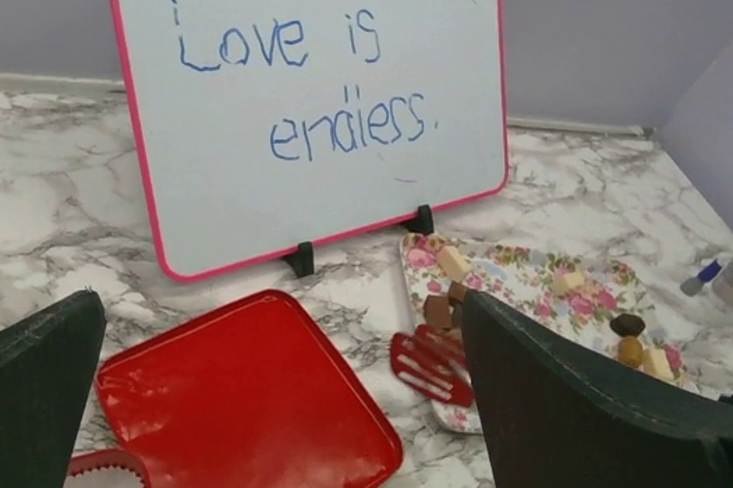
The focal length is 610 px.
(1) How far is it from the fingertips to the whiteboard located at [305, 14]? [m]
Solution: Close to 0.432m.
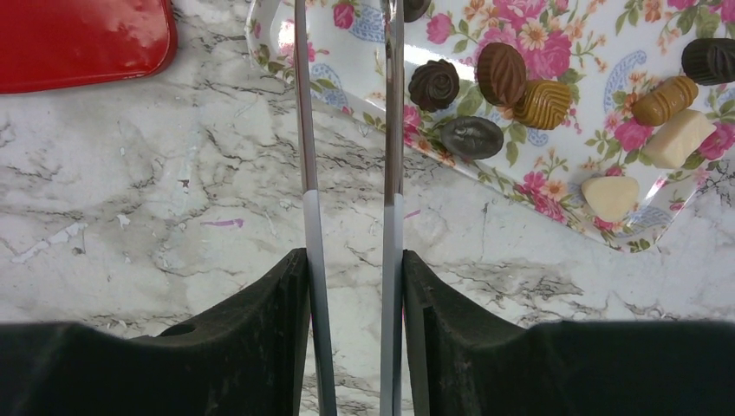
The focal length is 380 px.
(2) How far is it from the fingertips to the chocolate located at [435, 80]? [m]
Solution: Close to 0.114m.
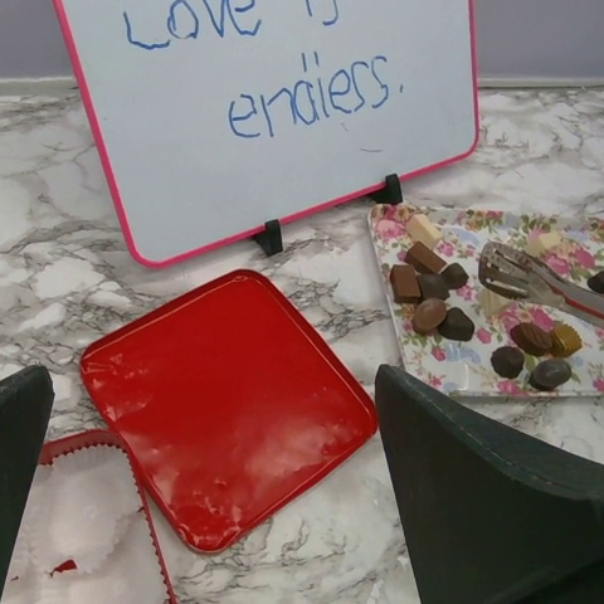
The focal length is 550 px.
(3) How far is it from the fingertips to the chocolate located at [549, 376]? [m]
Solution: Close to 0.426m.
